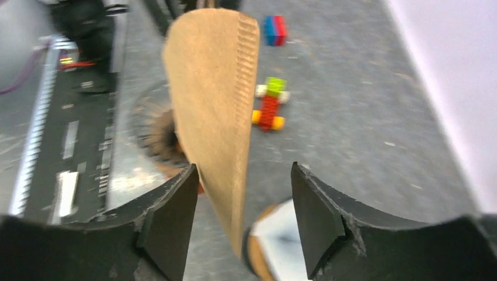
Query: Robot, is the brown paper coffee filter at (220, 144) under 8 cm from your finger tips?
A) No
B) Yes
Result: B
